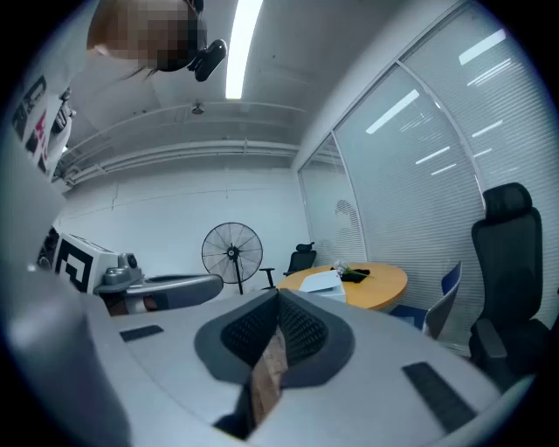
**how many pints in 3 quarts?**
6 pints

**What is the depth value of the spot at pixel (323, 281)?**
0.79 m.

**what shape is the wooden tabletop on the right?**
Rounded, roughly oval

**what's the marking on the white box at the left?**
It has a bold black square design with a white pattern inside.

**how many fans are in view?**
There's one fan, standing near the back wall.

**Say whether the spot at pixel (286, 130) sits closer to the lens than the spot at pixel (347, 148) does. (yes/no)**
No.

